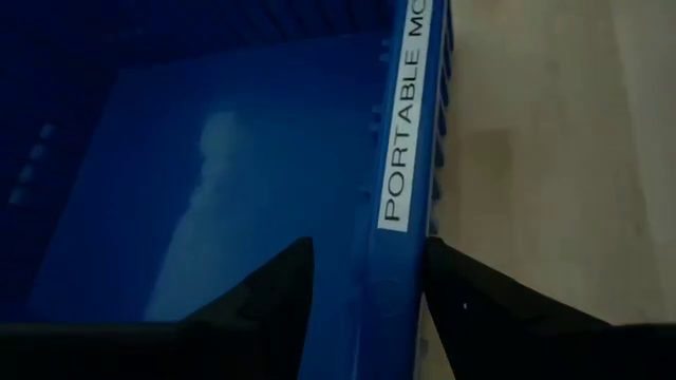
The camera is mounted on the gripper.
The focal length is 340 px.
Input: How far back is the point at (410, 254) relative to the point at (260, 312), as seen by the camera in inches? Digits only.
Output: 1.5
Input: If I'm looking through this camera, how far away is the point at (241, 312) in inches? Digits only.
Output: 2.4
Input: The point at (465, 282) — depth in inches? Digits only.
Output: 3.1
